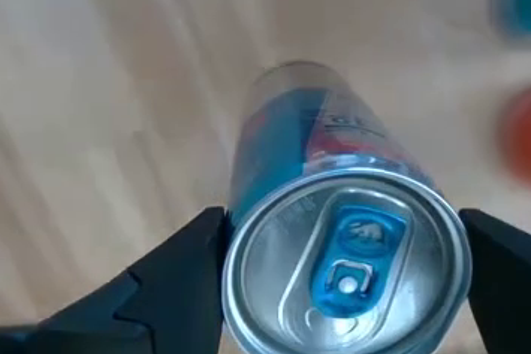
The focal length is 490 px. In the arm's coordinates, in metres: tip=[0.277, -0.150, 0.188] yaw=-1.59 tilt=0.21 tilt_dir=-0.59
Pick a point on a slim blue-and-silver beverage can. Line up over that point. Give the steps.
Slim blue-and-silver beverage can: pixel (337, 235)
Going straight down, the gripper lands at: (355, 229)
Gap right in the image ≈ -0.005 m
Gap up in the image ≈ 0.002 m
Image right, in the arm's axes = (cos(yaw), sin(yaw)) = (cos(-1.59), sin(-1.59)) = (-0.019, -1.000)
Image up, in the arm's axes = (-sin(yaw), cos(yaw)) = (1.000, -0.019)
Move = gap right × image right + gap up × image up = -0.005 × (-0.019, -1.000) + 0.002 × (1.000, -0.019) = (0.002, 0.005) m
Target = tip + move = (0.277, -0.150) + (0.002, 0.005) = (0.279, -0.145) m
Distance to move = √(0.002² + 0.005²) = 0.005 m
Already lined up (within 0.02 m)? 0.005 < 0.02, so yes
